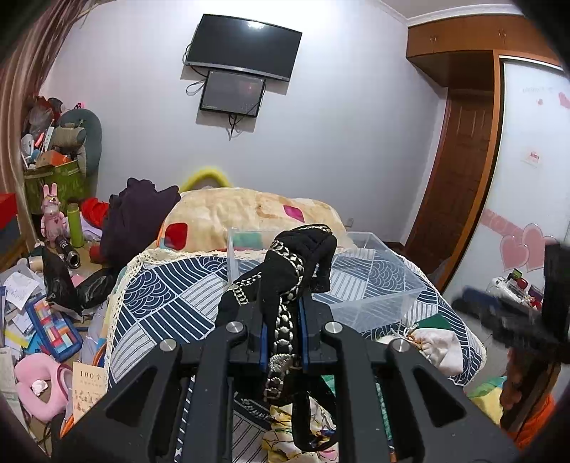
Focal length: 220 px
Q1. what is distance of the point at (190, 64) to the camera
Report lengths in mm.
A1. approximately 1038 millimetres

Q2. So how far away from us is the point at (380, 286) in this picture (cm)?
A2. approximately 35.0 centimetres

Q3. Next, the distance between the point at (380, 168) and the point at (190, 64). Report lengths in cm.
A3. approximately 181.9 centimetres

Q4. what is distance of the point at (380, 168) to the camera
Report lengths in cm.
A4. approximately 187.5 centimetres

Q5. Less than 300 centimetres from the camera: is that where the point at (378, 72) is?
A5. yes

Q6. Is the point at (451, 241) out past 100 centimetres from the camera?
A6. yes

